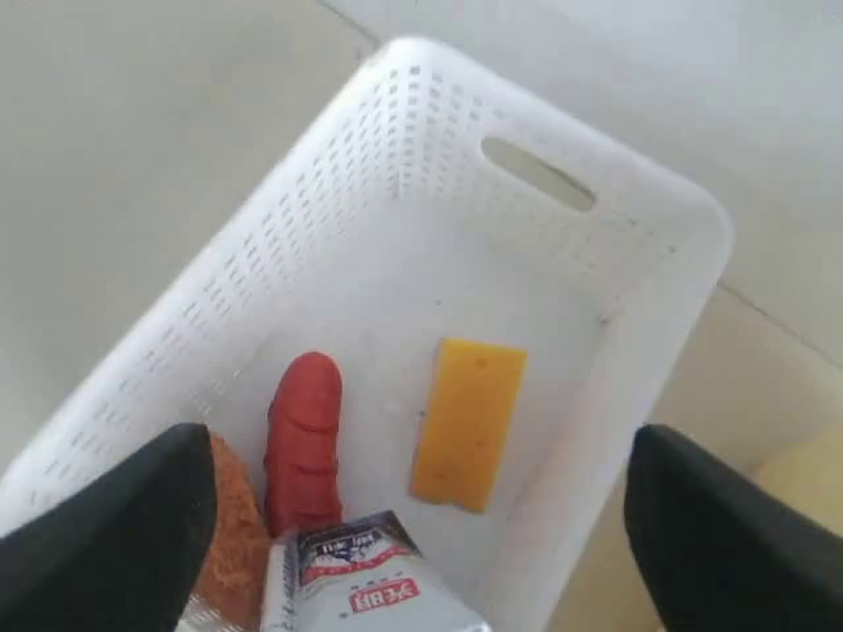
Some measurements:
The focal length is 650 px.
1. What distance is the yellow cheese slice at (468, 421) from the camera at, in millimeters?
251 millimeters
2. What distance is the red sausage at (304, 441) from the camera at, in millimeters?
246 millimeters
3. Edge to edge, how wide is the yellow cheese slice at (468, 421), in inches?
1.2 inches
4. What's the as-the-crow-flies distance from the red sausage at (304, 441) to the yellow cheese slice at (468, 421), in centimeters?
6.3 centimeters
